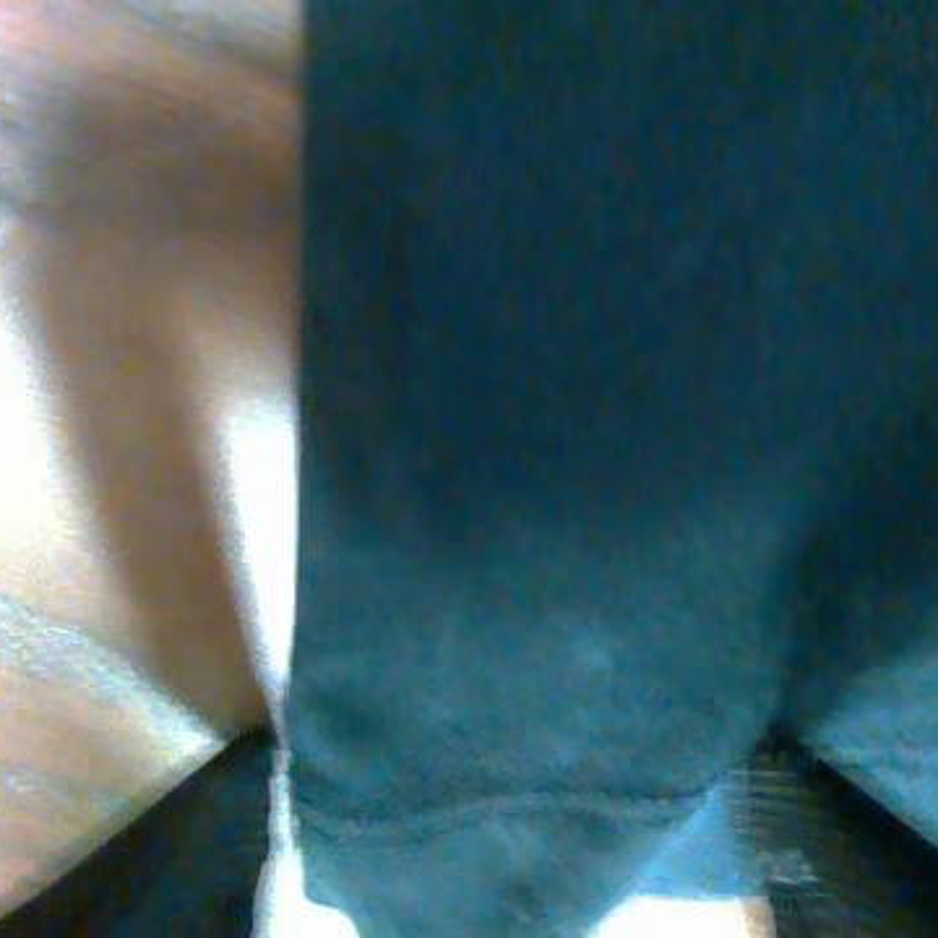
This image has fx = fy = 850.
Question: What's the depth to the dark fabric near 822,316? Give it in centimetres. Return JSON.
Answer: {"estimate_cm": 7.3}

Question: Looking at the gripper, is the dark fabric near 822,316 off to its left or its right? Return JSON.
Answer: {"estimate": "right"}

